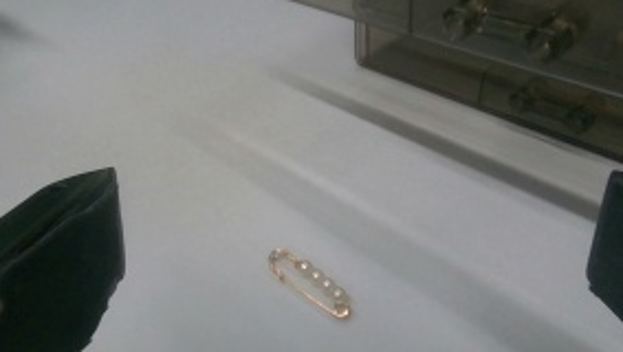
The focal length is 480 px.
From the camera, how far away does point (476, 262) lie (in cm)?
17.8

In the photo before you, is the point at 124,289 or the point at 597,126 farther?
the point at 597,126

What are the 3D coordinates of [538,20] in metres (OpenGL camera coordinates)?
(0.062, 0.043, -0.130)

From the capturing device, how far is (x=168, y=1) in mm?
401

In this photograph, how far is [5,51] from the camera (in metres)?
0.350

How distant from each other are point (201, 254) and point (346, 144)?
9.0cm

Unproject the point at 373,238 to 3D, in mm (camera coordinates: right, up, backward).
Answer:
(24, -25, -191)

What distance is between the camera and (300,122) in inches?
9.98

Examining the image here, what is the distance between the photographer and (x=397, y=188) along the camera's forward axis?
211 millimetres

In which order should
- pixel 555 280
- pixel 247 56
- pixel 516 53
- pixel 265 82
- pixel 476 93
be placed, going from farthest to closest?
pixel 247 56 → pixel 265 82 → pixel 476 93 → pixel 555 280 → pixel 516 53

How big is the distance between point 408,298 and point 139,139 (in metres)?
0.163

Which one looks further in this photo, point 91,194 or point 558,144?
point 558,144

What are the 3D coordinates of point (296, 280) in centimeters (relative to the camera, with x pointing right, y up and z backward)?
(-0.6, -3.9, -17.9)

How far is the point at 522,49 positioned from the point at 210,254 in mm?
133

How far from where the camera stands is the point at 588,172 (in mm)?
209

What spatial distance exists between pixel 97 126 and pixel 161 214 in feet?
0.295

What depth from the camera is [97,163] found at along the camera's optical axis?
23.9cm

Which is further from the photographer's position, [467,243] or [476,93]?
[476,93]

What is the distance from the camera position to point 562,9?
12.5 centimetres

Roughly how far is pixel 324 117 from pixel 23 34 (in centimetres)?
27.5

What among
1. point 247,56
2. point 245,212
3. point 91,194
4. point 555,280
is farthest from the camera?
point 247,56

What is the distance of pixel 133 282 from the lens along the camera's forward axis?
0.600 feet

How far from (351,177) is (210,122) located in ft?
0.293
